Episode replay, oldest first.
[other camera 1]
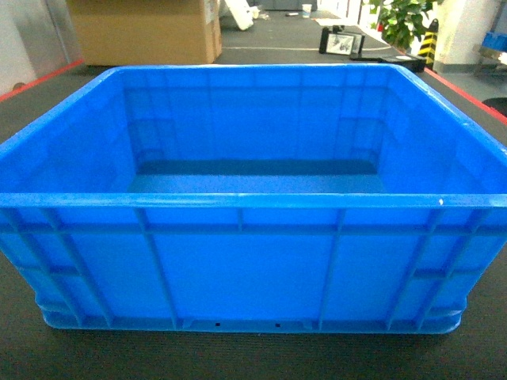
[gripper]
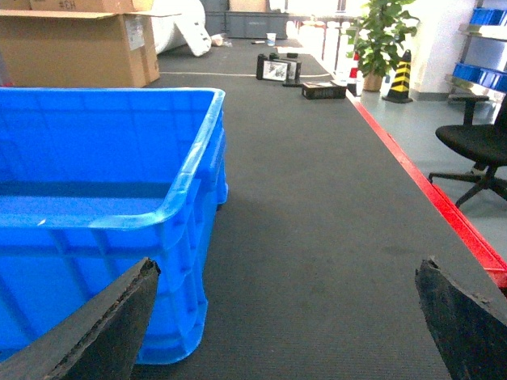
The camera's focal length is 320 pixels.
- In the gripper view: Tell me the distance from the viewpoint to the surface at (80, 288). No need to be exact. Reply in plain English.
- The photo places the surface at (80, 288) at a depth of 240 mm.
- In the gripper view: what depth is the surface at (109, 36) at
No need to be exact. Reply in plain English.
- The surface at (109, 36) lies at roughly 1058 mm from the camera.
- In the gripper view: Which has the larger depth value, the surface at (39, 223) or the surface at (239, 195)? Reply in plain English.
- Given the surface at (39, 223) and the surface at (239, 195), the farther one from the lens is the surface at (239, 195).
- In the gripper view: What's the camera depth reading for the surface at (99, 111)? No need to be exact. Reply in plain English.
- The scene depth at the surface at (99, 111) is 489 mm.
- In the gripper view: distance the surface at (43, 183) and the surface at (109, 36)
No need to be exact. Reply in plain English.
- Between the surface at (43, 183) and the surface at (109, 36), the distance is 709 mm.
